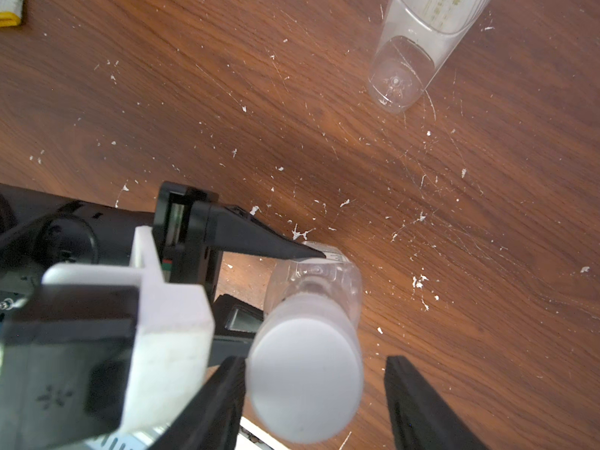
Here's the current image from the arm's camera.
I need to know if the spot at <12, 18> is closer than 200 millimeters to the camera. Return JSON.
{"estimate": false}
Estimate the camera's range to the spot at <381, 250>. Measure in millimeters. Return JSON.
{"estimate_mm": 292}
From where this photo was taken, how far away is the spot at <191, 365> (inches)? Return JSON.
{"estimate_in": 2.8}
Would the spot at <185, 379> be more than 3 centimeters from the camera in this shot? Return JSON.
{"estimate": true}
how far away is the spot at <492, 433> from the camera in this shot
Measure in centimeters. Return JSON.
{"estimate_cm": 27.6}
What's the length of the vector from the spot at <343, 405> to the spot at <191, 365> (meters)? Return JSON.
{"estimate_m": 0.048}
